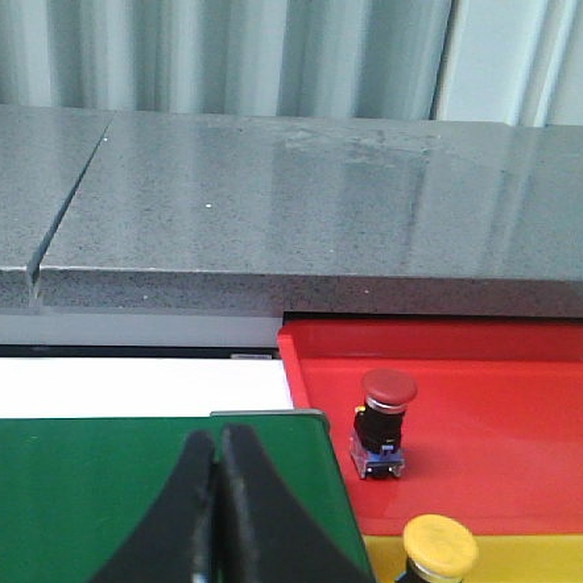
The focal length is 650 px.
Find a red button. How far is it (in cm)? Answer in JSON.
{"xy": [393, 388], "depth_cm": 45.3}
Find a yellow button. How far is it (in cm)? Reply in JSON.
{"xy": [439, 544], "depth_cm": 33.5}
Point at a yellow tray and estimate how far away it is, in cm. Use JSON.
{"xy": [575, 581], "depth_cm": 40.5}
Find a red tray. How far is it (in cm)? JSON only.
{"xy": [522, 422], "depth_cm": 54.5}
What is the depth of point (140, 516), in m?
0.354
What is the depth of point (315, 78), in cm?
111.1
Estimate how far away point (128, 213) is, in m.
0.680
